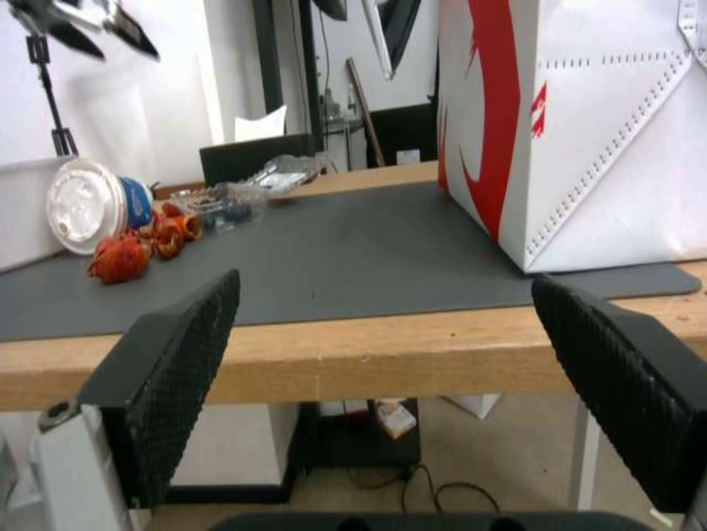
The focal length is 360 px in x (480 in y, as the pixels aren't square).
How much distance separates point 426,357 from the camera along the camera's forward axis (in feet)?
0.630

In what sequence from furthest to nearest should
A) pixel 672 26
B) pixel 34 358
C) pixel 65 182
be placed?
pixel 65 182 → pixel 34 358 → pixel 672 26

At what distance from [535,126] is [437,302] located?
99 millimetres

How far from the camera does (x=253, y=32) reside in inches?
38.65

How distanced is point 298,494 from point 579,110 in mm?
1211

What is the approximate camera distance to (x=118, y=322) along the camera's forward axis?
0.910 ft

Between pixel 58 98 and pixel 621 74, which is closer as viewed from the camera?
pixel 621 74

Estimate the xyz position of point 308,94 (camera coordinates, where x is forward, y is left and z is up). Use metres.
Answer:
(1.402, 0.185, 0.506)

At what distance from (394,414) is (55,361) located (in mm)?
1234

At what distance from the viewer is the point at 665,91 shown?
0.206 metres

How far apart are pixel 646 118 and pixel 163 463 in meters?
0.271

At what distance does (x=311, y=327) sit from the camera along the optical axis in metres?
0.229

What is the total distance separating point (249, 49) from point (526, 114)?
0.919 metres

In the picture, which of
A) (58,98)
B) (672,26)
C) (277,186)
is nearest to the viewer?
(672,26)

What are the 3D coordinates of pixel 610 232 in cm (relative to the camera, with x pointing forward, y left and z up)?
(22.6, -16.3, 1.6)

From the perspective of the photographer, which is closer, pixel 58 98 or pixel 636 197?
pixel 636 197

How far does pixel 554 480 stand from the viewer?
1.104 metres

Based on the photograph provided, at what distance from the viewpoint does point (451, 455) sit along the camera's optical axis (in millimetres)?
1226

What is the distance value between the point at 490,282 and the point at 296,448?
3.960 feet

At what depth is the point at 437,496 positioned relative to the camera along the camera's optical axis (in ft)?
3.617

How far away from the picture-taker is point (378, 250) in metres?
0.331

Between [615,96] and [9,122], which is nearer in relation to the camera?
[615,96]

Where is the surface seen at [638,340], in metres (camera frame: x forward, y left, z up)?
(0.084, -0.068, -0.013)
